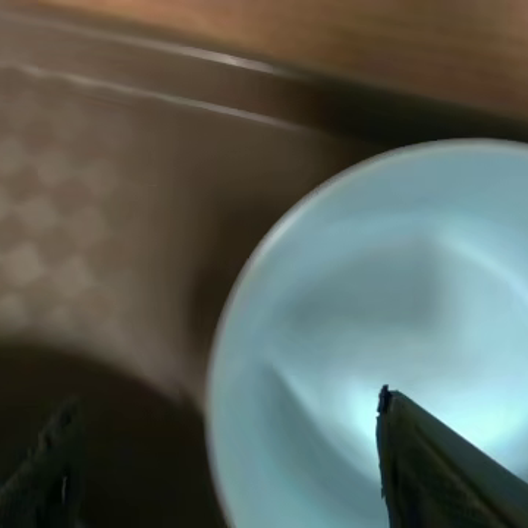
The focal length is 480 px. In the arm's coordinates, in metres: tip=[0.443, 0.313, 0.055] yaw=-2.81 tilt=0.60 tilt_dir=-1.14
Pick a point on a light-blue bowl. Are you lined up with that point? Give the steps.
Light-blue bowl: at (471, 277)
Going straight down, the gripper lands at: (224, 426)
Gap right in the picture ≈ 0.077 m
Gap up in the picture ≈ 0.040 m
Picture right, in the arm's axes = (cos(yaw), sin(yaw)) = (cos(-2.81), sin(-2.81)) = (-0.946, -0.326)
Picture up, in the arm's axes = (-sin(yaw), cos(yaw)) = (0.326, -0.946)
Move = gap right * picture right + gap up * picture up = 0.077 * (-0.946, -0.326) + 0.040 * (0.326, -0.946) = (-0.060, -0.063) m
Goal = tip + move = (0.443, 0.313) + (-0.060, -0.063) = (0.383, 0.250) m
Distance to move = sqrt((-0.060)^2 + (-0.063)^2) = 0.087 m
Lined up (within 0.02 m)? 0.087 >= 0.02, so no
